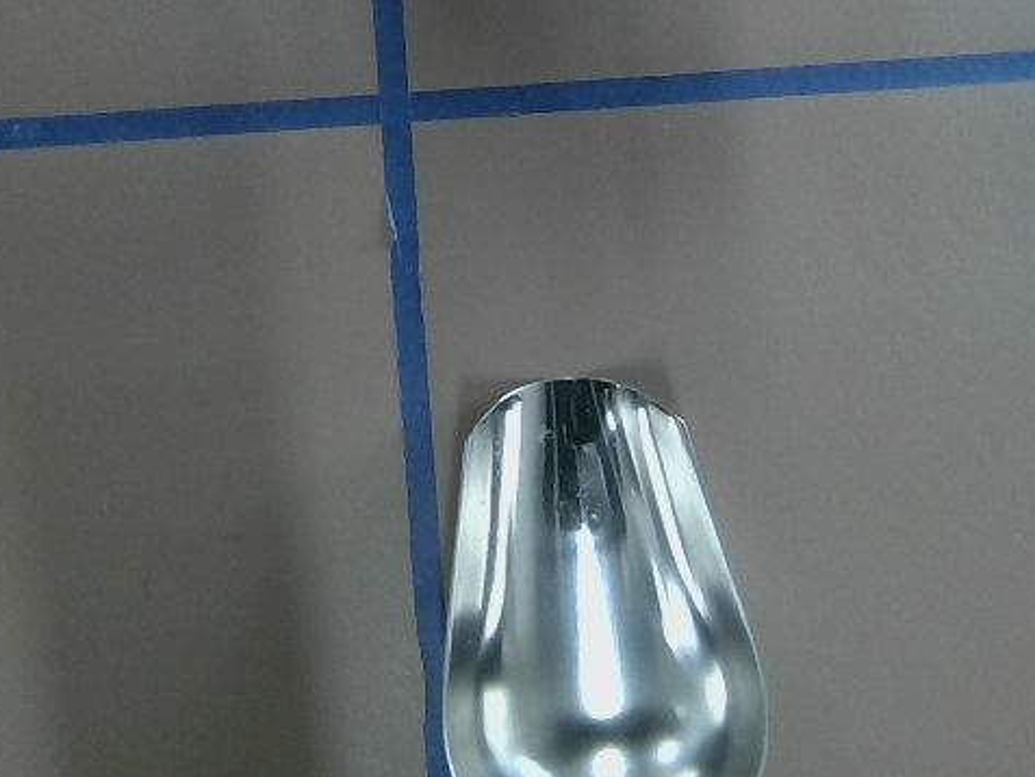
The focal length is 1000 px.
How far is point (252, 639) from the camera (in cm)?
33.5
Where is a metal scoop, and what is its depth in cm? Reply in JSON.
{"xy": [602, 665], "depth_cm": 32.2}
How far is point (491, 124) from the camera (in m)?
0.336
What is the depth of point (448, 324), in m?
0.337
